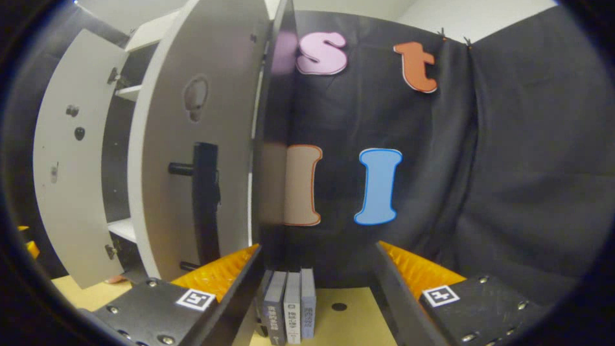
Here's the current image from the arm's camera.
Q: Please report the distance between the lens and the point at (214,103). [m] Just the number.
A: 0.201
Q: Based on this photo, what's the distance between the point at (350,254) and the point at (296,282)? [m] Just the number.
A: 0.317
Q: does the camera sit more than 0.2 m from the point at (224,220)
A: yes
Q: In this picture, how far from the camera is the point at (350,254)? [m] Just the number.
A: 0.728
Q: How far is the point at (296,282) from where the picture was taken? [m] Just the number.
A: 0.476
